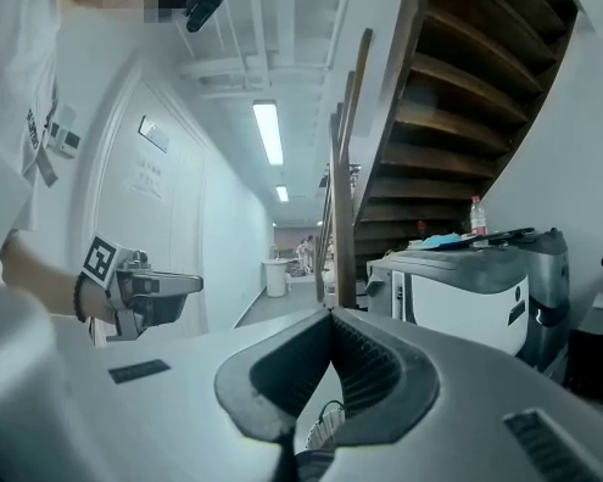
- Estimate how far from the lens the spot at 234,178 is. I need it in m. Leave out the unit.
= 2.35
- Can you see whether the spot at 363,240 or the spot at 189,134 is farther from the camera?
= spot at 363,240
- Could you estimate how far the spot at 244,156 is from the camera (m)? Leave out the unit.
= 2.65
- The spot at 351,127 is how far from the spot at 363,240 (m)? Leave out the unit.
= 1.08
- Estimate the camera's range to the spot at 300,74. I need it in m. Leave out the unit.
= 1.22
- How much is the distance from the spot at 300,74 to the spot at 189,134 (m)? Leave out the unit.
= 1.05
- So how far is the spot at 244,156 from the spot at 420,183 (m)? Leave out the unit.
= 2.49
- How far is the spot at 420,183 from where the picture was taken (m)? Leave out the unit.
= 1.20
